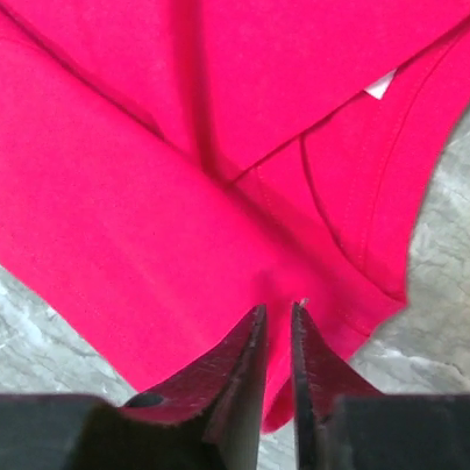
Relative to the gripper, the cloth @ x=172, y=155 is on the left.
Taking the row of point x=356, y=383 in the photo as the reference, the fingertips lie above it.
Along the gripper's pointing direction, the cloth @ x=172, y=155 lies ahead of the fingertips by 77 millimeters.
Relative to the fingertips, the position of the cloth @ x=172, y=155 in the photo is higher.
